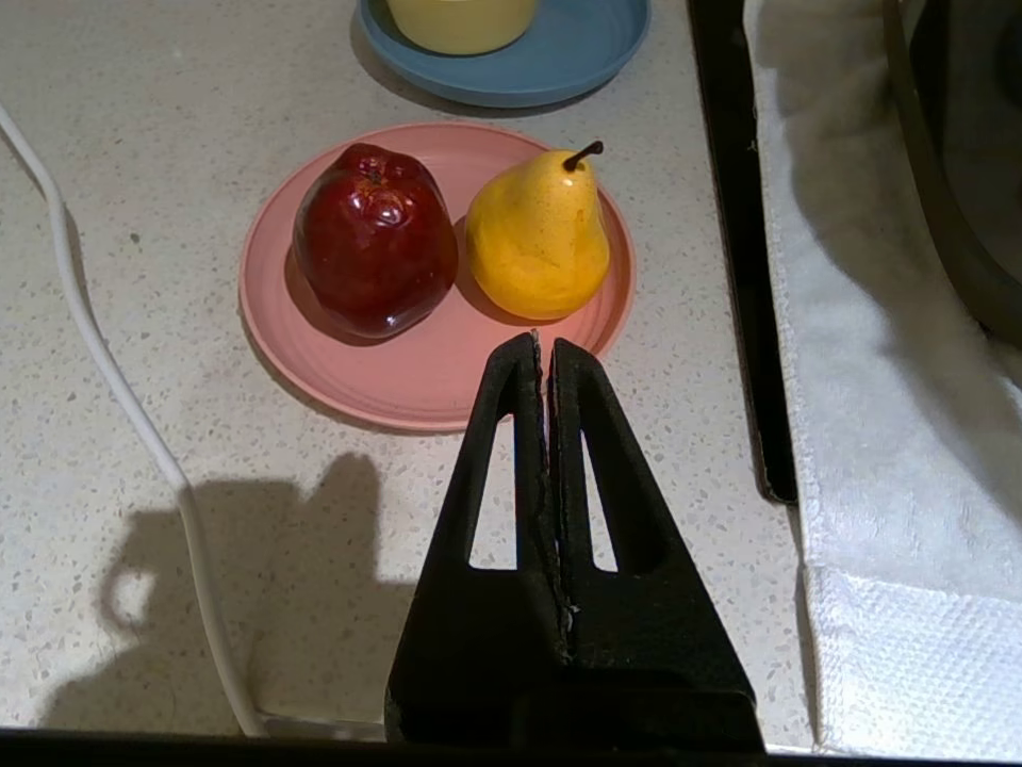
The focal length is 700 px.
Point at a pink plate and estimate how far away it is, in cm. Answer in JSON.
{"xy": [402, 381], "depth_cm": 34.2}
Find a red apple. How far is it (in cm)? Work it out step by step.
Pixel: (374, 225)
Opposite edges: (316, 180), (438, 302)
Apparent span = sqrt((438 - 316)^2 + (302 - 180)^2) = 173 px
Physical span ≈ 7.5 cm
Distance = focal length * physical span / apparent span = 700 * 7.5 / 173 = 30.3 cm
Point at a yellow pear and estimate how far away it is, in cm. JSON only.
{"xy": [534, 219], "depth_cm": 30.1}
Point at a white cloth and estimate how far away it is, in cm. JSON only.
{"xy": [974, 454], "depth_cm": 31.8}
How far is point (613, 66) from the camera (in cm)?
43.8
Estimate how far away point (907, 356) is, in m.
0.34
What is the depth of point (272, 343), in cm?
33.5
